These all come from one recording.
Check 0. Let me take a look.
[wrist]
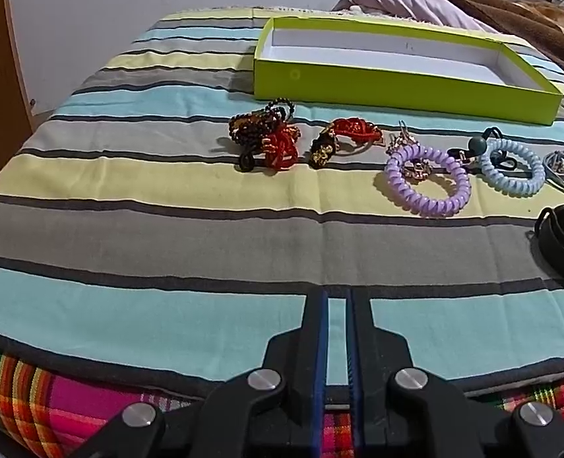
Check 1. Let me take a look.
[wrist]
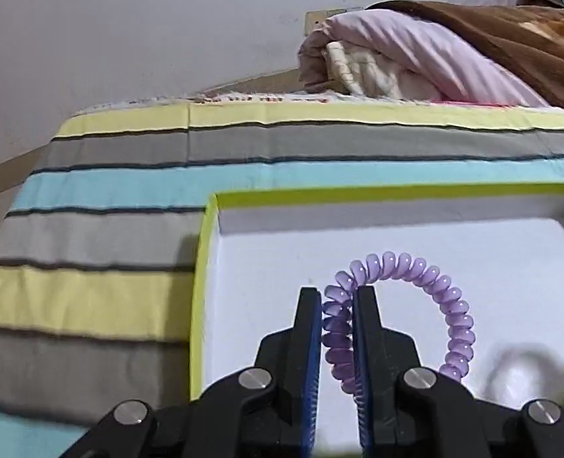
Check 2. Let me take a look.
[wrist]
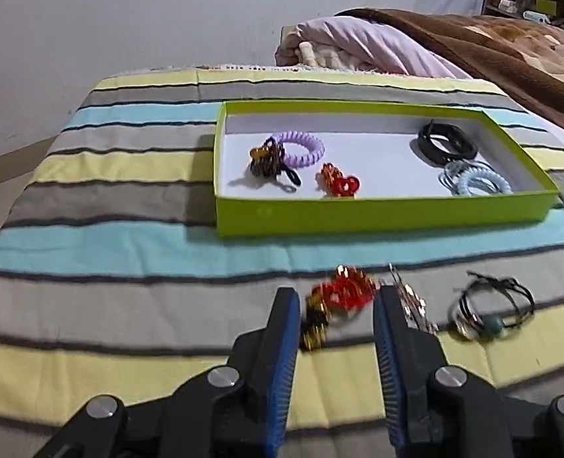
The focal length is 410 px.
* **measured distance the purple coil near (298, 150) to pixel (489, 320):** 0.220 metres
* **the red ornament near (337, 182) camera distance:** 0.307 metres
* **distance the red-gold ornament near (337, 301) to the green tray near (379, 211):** 0.076 metres
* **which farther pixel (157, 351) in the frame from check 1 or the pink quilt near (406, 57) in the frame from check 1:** the pink quilt near (406, 57) in the frame from check 1
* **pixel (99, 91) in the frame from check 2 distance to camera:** 0.456 metres
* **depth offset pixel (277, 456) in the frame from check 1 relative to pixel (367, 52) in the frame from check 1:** -0.539 metres
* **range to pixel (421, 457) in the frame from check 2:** 0.067 metres
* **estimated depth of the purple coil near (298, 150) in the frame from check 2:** 0.361 metres
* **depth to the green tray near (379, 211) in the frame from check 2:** 0.271 metres
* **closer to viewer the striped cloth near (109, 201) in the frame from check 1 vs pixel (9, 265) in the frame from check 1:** pixel (9, 265) in the frame from check 1
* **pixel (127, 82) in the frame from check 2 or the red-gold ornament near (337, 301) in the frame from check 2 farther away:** pixel (127, 82) in the frame from check 2
